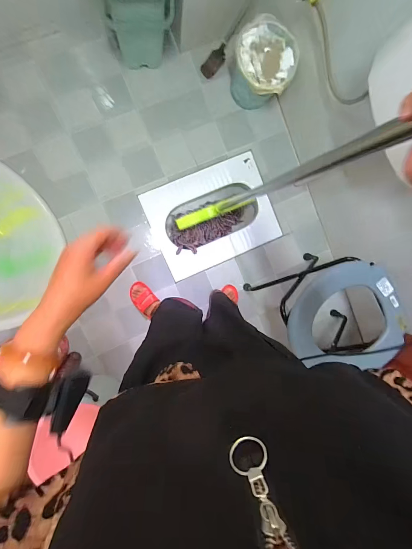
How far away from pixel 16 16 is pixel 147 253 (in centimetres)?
99.9

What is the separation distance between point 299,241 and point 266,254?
174 mm

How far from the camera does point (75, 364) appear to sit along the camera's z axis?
47.30 inches

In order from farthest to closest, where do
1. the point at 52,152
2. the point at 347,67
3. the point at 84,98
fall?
the point at 84,98 > the point at 52,152 > the point at 347,67

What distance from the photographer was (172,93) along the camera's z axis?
1230 mm

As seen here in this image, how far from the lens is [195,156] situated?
1278 mm

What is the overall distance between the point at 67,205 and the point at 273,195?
92.6 cm

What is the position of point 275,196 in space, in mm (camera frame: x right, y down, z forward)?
(336, -378, 1338)

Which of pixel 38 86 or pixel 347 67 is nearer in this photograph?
pixel 347 67

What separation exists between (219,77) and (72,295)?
1.31 meters

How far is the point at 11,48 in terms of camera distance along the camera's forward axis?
105.2cm

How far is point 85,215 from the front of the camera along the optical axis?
1.18 metres

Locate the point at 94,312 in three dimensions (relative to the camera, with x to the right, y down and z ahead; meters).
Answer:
(-0.507, 0.172, 1.261)

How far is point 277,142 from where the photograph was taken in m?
1.30

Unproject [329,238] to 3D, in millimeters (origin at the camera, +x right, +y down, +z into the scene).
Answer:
(585, -172, 1322)

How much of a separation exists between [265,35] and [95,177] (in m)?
0.86

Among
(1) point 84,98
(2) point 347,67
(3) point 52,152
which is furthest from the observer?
(1) point 84,98

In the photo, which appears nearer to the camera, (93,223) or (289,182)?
(93,223)

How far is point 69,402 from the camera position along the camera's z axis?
317 millimetres

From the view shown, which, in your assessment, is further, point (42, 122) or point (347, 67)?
point (42, 122)

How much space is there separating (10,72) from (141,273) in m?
0.95

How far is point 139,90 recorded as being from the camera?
1197mm

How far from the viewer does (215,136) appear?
128.9cm
